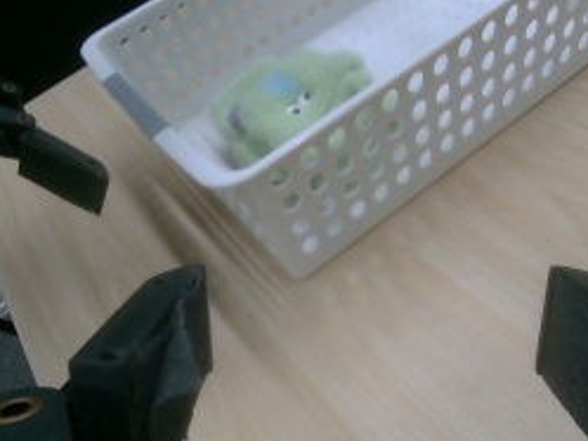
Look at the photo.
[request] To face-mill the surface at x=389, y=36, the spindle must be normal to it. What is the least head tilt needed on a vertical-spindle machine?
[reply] 0°
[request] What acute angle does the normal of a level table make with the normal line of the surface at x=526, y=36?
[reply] 89°
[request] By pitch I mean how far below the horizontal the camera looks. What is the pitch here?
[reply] 44°
